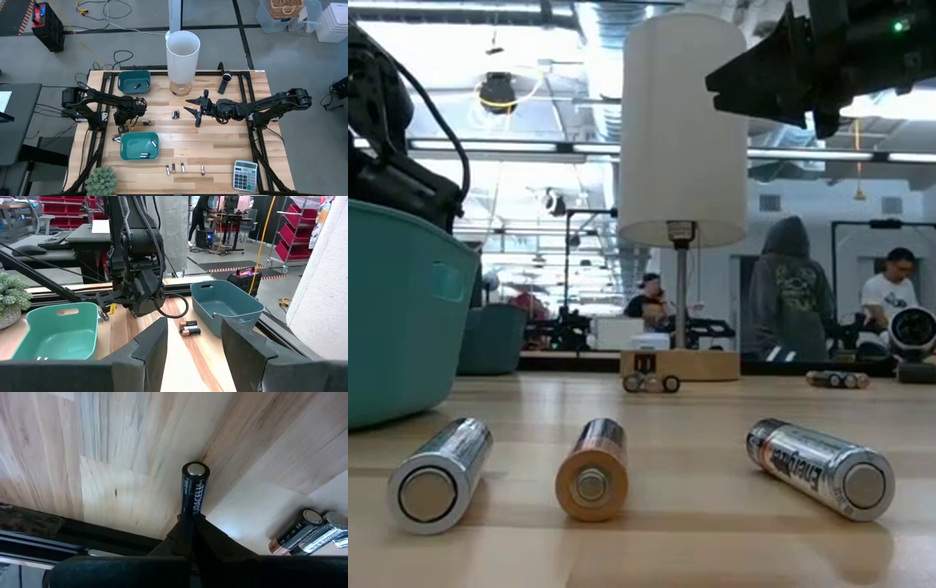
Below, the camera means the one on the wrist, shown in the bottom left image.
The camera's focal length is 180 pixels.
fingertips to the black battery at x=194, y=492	2.9 cm
